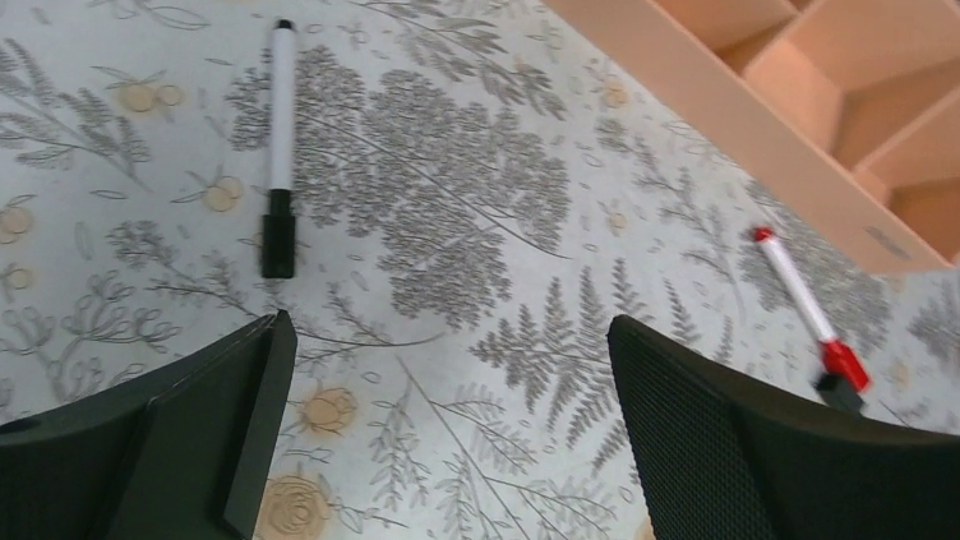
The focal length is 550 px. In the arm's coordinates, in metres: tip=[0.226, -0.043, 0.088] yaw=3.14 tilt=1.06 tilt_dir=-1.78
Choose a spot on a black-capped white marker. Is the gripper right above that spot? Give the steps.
Black-capped white marker: at (280, 221)
Where the gripper would land: (383, 325)
Error right in the picture ~ -0.043 m
Error up in the picture ~ 0.038 m
Picture right, in the arm's axes = (cos(yaw), sin(yaw)) = (cos(3.14), sin(3.14)) = (-1.000, 0.002)
Picture up, in the arm's axes = (-sin(yaw), cos(yaw)) = (-0.002, -1.000)
Move = error right * picture right + error up * picture up = -0.043 * (-1.000, 0.002) + 0.038 * (-0.002, -1.000) = (0.043, -0.038) m
Target = tip + move = (0.226, -0.043) + (0.043, -0.038) = (0.269, -0.081) m
Distance to move = sqrt(0.043**2 + (-0.038)**2) = 0.057 m
Lined up (within 0.02 m)? 0.057 >= 0.02, so no
